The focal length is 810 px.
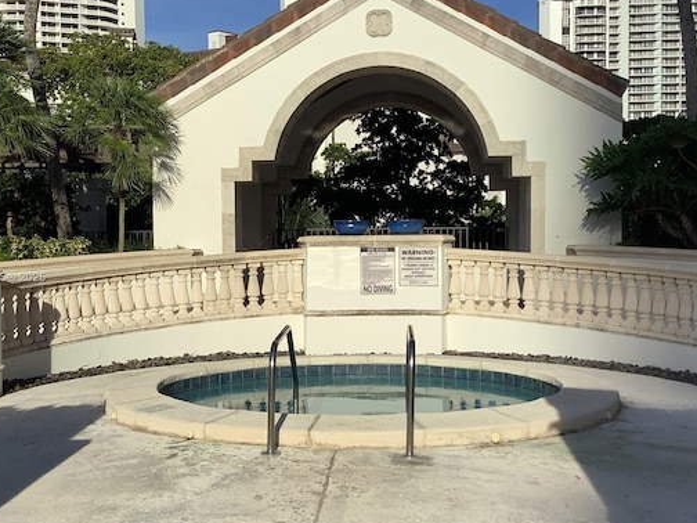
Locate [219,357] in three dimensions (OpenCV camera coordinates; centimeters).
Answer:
(-188, 139, 1159)

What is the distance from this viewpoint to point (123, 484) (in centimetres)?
554

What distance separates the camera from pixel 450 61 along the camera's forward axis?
55.8 feet

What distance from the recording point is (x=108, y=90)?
56.2 ft

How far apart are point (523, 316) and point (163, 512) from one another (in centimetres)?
773

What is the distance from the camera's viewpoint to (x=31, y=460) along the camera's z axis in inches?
244

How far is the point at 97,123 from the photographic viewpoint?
56.2 ft

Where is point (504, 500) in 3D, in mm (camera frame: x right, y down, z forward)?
(1016, 1561, 5291)

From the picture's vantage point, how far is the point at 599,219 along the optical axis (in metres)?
16.5

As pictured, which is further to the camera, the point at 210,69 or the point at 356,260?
the point at 210,69

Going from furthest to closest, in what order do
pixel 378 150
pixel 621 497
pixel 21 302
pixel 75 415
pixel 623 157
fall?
pixel 378 150, pixel 623 157, pixel 21 302, pixel 75 415, pixel 621 497

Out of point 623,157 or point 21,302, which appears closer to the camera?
point 21,302

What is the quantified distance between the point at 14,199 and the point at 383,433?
20.7 meters

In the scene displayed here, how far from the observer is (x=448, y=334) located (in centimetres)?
1197

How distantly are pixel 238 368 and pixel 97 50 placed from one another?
111ft

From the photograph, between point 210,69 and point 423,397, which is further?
point 210,69

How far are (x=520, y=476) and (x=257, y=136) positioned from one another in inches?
503

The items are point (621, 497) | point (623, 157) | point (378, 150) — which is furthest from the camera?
point (378, 150)

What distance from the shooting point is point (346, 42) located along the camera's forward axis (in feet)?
56.4

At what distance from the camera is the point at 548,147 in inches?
662

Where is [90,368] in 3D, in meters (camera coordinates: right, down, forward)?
(-3.37, 1.40, 10.36)

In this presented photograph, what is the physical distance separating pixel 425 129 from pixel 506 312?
18.5 metres

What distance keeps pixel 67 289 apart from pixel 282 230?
1652 centimetres
